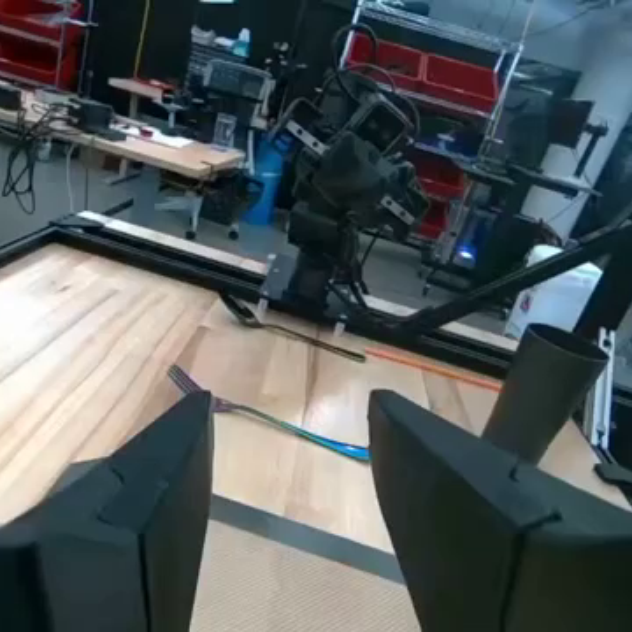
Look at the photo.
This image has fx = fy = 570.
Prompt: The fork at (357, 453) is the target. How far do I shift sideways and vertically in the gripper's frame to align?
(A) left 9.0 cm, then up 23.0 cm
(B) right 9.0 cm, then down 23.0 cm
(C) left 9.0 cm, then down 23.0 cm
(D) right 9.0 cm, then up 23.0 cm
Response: (B)

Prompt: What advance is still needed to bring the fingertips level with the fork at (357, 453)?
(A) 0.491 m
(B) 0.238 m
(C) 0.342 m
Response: (C)

